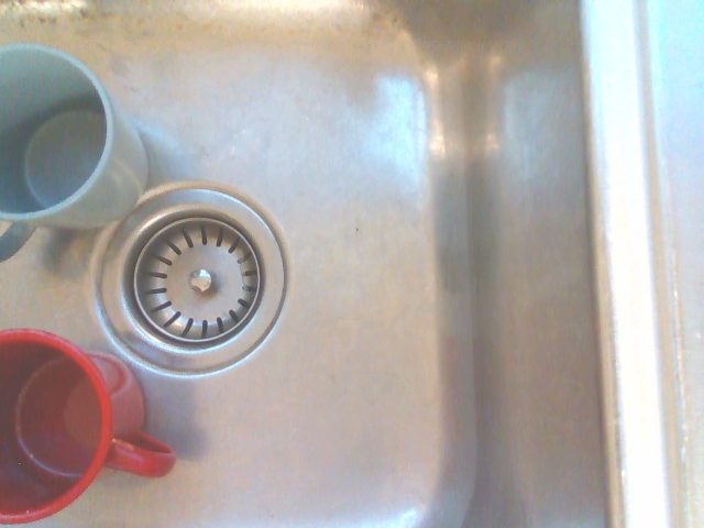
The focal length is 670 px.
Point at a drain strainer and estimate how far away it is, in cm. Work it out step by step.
Pixel: (196, 274)
Endpoints: (135, 270), (259, 290)
Size in pixels = sqrt((259 - 135)**2 + (290 - 270)**2) = 126 px
Real size ~ 7.9 cm
Depth = focal length * real size / size in pixels = 670 * 7.9 / 126 = 42.0 cm
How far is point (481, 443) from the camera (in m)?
0.389
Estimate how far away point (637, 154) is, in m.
0.206
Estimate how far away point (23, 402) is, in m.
0.397
